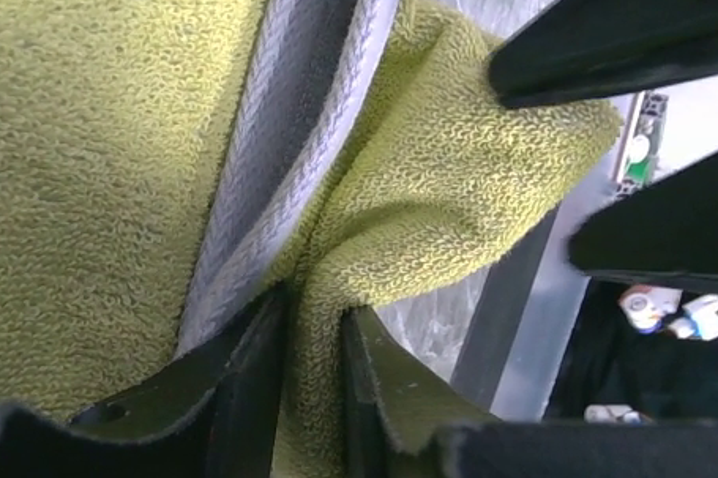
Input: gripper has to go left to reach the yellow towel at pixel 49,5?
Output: yes
